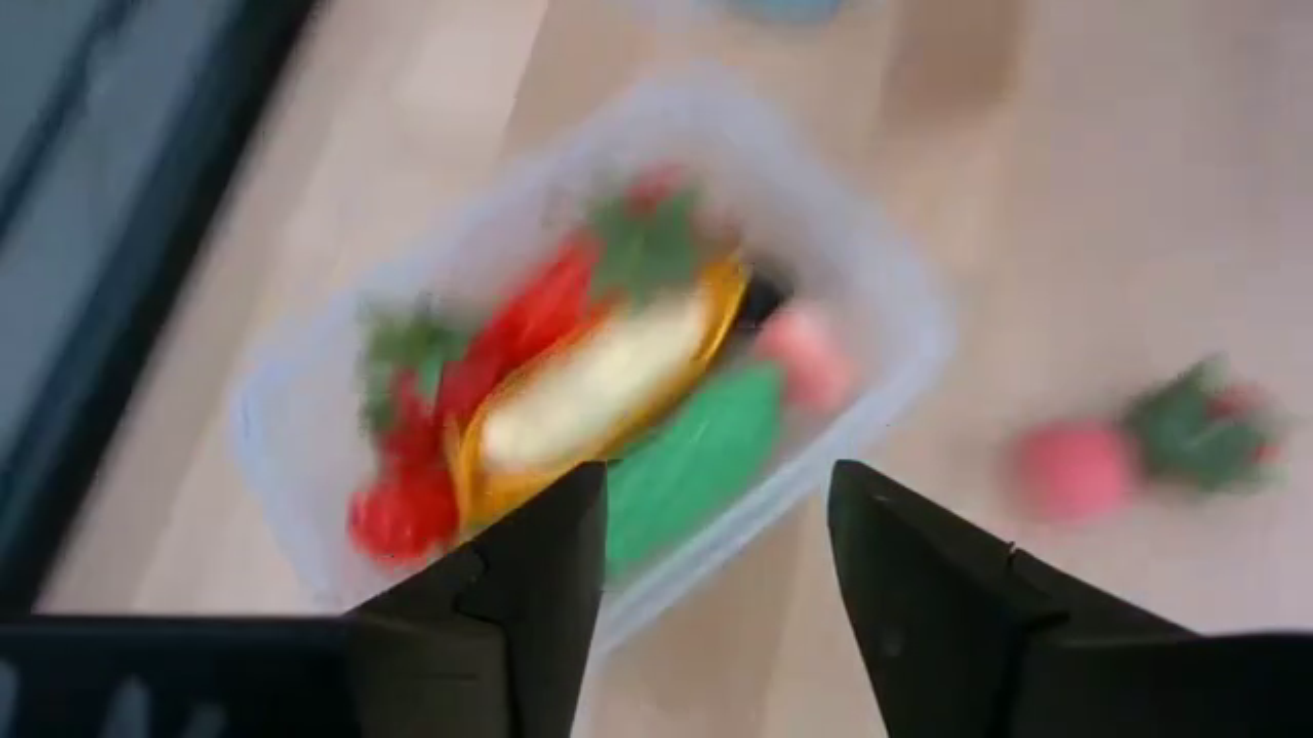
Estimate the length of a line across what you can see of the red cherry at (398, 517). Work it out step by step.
Physical size ≈ 2.8 cm
Endpoints: (350, 530), (454, 504)
Apparent size = √((454 − 350)² + (530 − 504)²) = 107 px
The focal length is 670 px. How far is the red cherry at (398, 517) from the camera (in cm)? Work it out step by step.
Depth = focal length × physical size ÷ apparent size = 670 × 2.8 ÷ 107 = 17.5 cm
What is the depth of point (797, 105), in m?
0.24
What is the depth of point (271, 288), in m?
0.24
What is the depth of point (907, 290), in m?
0.22
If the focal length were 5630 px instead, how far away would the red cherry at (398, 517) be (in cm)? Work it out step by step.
Depth = focal length × physical size ÷ apparent size = 5630 × 2.8 ÷ 107 = 147.3 cm
